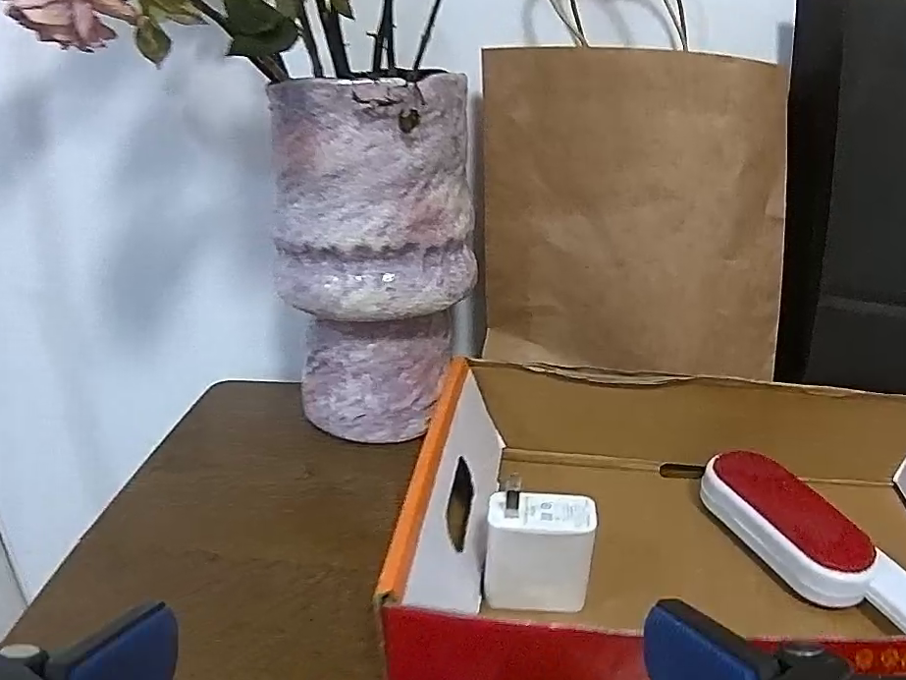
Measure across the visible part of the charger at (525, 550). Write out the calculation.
Actual span: about 5.0 cm
Edge pixels: (485, 547), (592, 557)
Span in pixels = sqrt((592 - 485)^2 + (557 - 547)^2) = 107 px
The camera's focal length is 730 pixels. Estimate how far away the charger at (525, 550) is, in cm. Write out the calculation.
Depth = focal length * actual span / span in pixels = 730 * 5.0 / 107 = 34.1 cm
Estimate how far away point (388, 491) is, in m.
0.444
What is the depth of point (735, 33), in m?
0.426
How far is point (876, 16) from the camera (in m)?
0.318
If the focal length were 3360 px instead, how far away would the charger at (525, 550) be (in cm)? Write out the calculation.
Depth = focal length * actual span / span in pixels = 3360 * 5.0 / 107 = 157.0 cm
